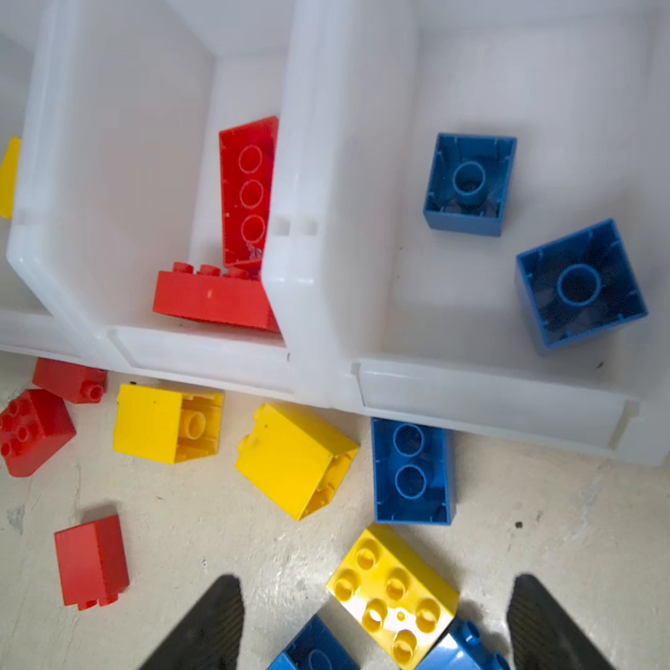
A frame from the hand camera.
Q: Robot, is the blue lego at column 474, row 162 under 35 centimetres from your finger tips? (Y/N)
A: Y
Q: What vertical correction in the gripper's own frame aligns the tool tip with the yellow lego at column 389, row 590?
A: down: 7.2 centimetres
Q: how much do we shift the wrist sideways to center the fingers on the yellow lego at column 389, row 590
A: right: 0.5 centimetres
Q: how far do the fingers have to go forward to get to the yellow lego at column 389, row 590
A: 5.9 centimetres
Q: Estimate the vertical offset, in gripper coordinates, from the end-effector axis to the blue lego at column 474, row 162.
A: up: 7.8 centimetres
